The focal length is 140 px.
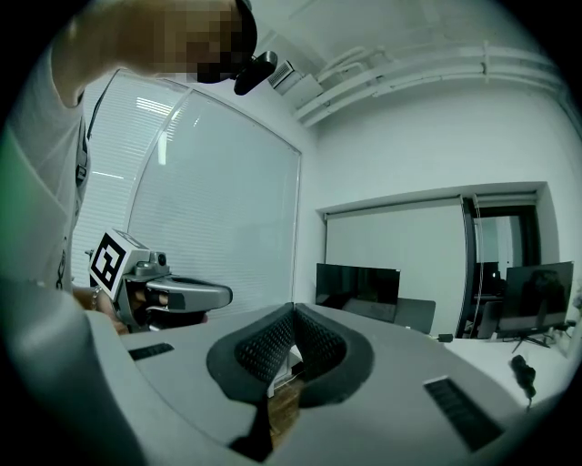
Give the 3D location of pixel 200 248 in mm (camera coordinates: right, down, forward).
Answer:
(-607, 99, 780)

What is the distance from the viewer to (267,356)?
0.07m

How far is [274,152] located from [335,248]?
120.3cm

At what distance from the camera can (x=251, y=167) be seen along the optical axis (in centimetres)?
106.2

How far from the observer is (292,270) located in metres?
1.30

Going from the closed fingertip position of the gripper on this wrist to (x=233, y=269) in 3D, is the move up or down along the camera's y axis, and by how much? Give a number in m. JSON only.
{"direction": "down", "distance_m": 0.207}

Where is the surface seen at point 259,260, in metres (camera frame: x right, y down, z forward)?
(-0.285, 0.219, 1.076)

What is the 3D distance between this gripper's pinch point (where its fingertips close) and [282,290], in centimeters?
119.2

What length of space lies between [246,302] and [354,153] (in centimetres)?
181.1

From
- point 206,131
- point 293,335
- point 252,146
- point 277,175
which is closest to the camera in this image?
point 293,335

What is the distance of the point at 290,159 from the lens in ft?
4.52

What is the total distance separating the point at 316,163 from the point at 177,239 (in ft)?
5.53

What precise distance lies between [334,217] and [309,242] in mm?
437

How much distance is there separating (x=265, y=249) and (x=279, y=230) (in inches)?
8.66

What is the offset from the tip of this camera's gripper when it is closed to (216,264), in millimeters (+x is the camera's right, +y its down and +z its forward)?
(-521, 155, 739)

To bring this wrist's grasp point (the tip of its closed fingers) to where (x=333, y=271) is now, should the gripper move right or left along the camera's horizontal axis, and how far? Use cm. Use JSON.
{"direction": "right", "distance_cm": 32.0}

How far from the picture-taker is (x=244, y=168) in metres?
1.01

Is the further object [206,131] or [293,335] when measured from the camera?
[206,131]

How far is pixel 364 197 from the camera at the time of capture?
121.4cm

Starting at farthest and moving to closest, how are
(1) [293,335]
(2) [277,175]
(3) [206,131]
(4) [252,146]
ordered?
(2) [277,175] → (4) [252,146] → (3) [206,131] → (1) [293,335]

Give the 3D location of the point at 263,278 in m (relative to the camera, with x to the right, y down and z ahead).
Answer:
(-0.261, 0.365, 1.084)

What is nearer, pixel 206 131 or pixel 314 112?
pixel 206 131

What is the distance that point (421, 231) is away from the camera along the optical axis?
3.091 ft

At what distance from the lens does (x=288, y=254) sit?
50.67 inches

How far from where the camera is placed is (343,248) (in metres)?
1.45

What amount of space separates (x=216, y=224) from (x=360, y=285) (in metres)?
1.11
